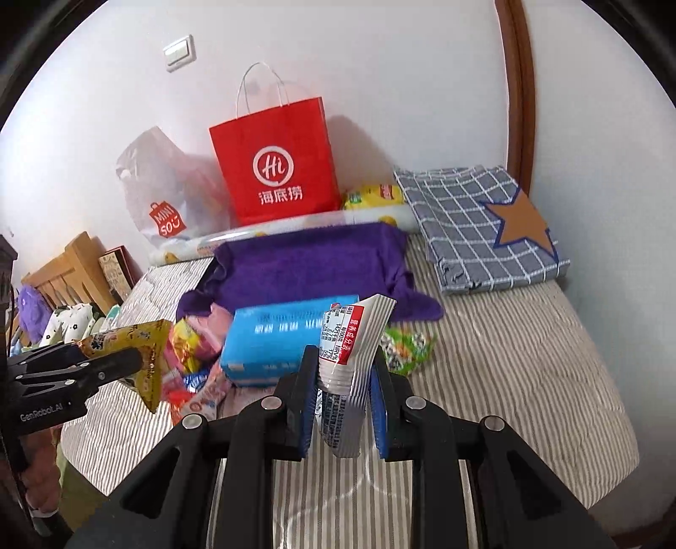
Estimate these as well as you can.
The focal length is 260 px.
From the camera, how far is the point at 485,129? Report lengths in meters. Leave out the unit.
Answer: 0.484
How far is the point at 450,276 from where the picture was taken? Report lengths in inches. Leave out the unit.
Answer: 13.3
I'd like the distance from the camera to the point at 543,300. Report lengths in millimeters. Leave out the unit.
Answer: 322
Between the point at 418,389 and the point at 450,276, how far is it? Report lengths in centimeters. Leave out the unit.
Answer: 16.2
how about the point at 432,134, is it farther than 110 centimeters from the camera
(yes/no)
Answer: No.
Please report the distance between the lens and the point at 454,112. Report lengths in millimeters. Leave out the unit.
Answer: 470
